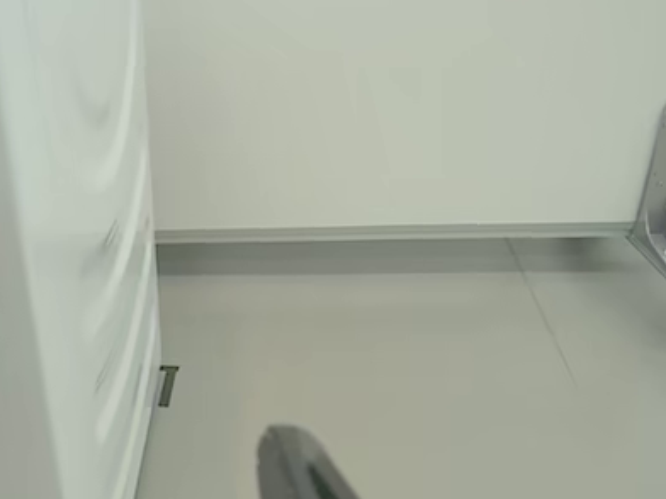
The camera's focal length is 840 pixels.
1. Camera distance of the surface at (593, 331)? Answer in a sentence.
The scene depth at the surface at (593, 331) is 109.3cm.
2. Can you tell how far the surface at (389, 476) is from the camera? Answer in a sentence.
The camera is separated from the surface at (389, 476) by 83.6cm.
3. Say which is more distant from the camera: the surface at (301, 50) or the surface at (593, 233). Answer in a sentence.
When the surface at (301, 50) and the surface at (593, 233) are compared by camera distance, the farther is the surface at (593, 233).
4. If you measured from the camera, would the surface at (395, 136) or the surface at (80, 48) be closer? Answer in a sentence.
The surface at (395, 136) and the surface at (80, 48) differ in depth, and the closer of them is the surface at (80, 48).
